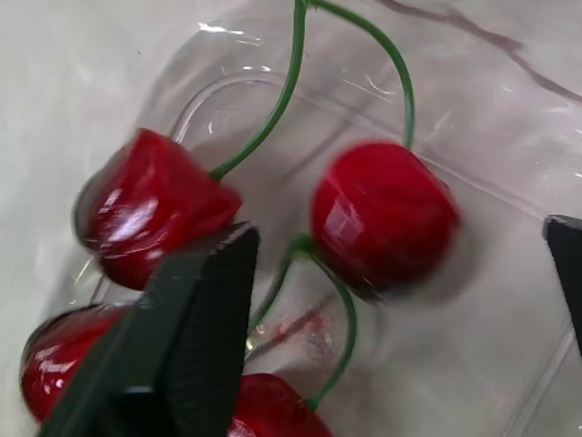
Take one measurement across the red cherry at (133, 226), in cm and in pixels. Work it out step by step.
True size ≈ 2.8 cm
Endpoints: (99, 262), (196, 164)
Size in pixels = √((196 - 99)² + (262 - 164)²) = 138 px
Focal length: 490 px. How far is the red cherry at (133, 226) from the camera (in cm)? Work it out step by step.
Depth = focal length · true size / size in pixels = 490 · 2.8 / 138 = 9.9 cm
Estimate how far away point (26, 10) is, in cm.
12.5
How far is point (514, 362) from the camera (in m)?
0.116
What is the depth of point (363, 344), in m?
0.118
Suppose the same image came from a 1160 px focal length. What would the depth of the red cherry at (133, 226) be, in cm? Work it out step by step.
Depth = focal length · true size / size in pixels = 1160 · 2.8 / 138 = 23.5 cm
